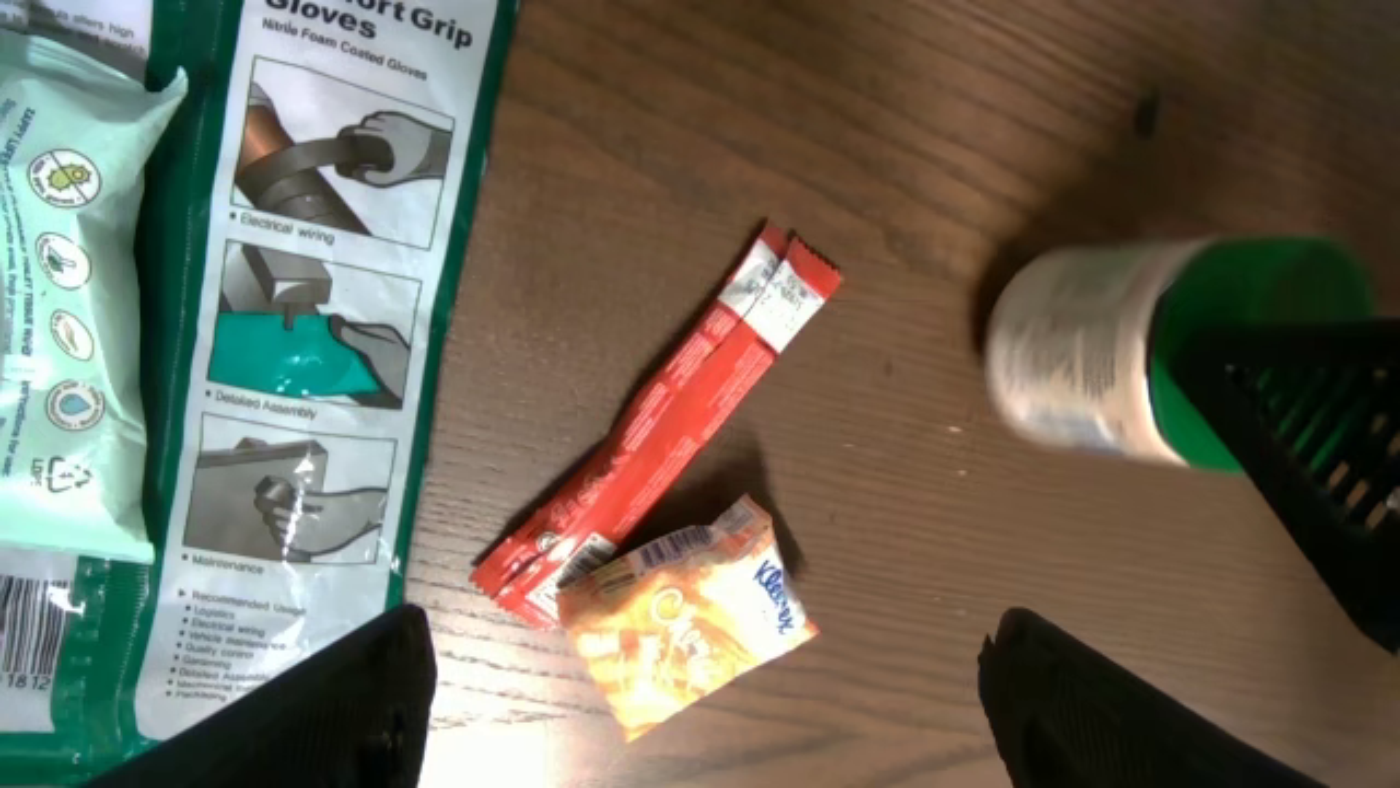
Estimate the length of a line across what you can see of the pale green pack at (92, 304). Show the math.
Real size ≈ 12.3 cm
Edges: (92, 60), (92, 554)
Size in the image = 554 - 60 = 494 px
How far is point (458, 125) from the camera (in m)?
0.202
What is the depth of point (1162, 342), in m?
0.184
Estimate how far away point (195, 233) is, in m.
0.184
